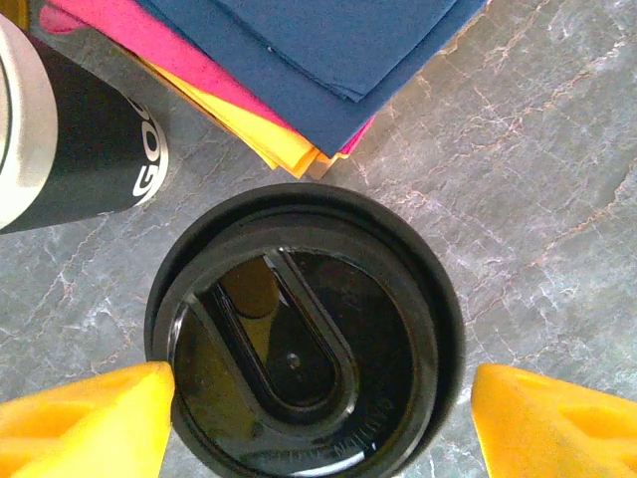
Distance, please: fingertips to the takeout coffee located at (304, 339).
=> 0.4 in
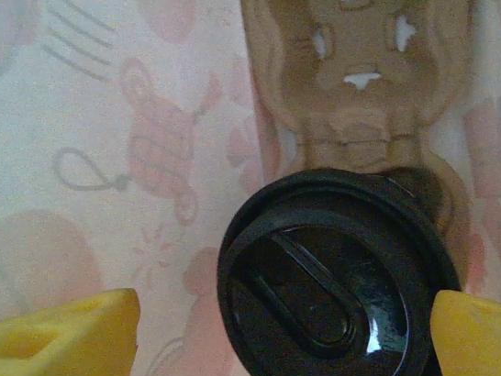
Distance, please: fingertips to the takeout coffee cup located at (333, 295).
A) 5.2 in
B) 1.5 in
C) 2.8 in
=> B
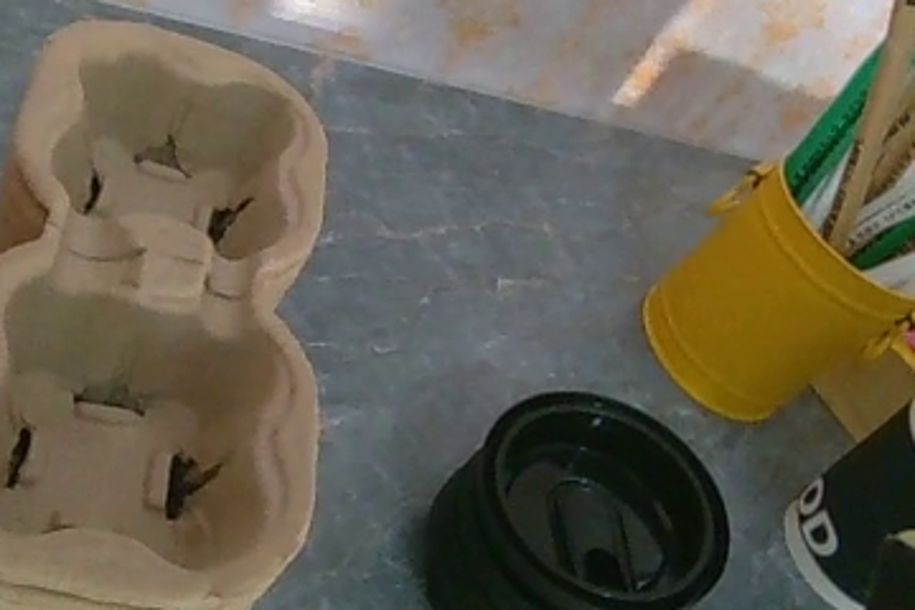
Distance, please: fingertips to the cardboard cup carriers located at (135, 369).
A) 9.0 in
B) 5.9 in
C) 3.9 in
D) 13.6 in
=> A
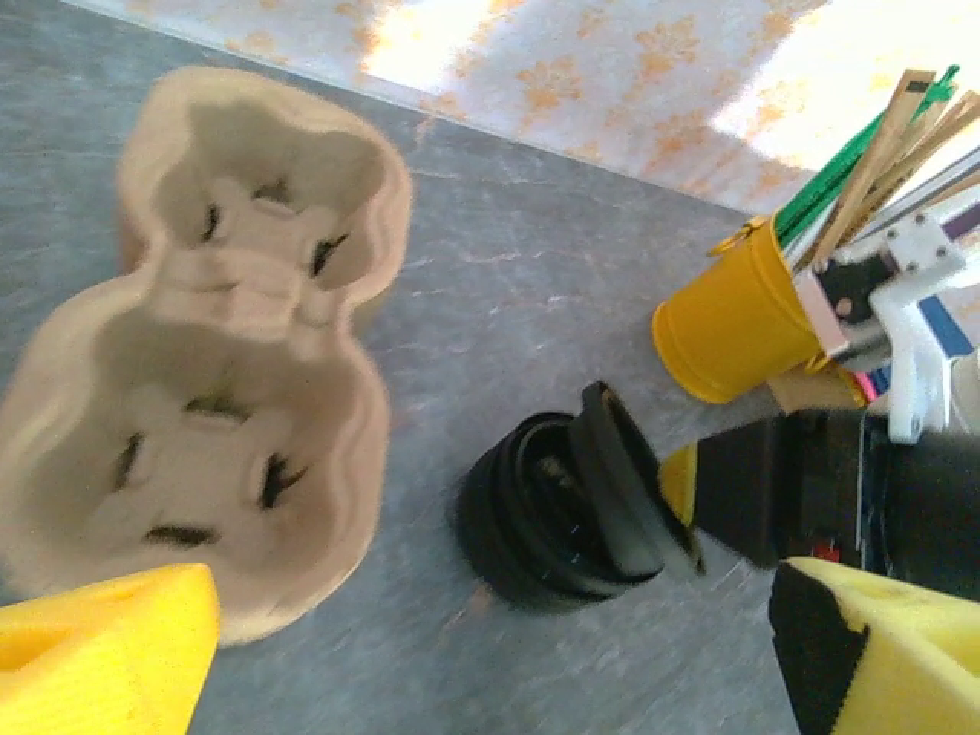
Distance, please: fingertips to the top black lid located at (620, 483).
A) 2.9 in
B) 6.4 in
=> B
